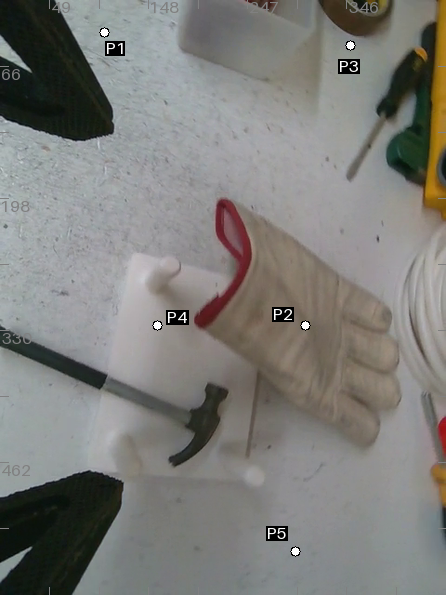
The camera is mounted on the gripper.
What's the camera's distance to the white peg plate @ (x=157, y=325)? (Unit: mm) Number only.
275
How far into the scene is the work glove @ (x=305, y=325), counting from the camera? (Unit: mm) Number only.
253
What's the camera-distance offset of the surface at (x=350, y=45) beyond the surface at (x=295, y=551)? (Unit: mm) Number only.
101
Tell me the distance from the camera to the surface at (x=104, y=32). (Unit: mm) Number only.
301
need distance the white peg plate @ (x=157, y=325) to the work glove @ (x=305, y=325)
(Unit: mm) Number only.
110
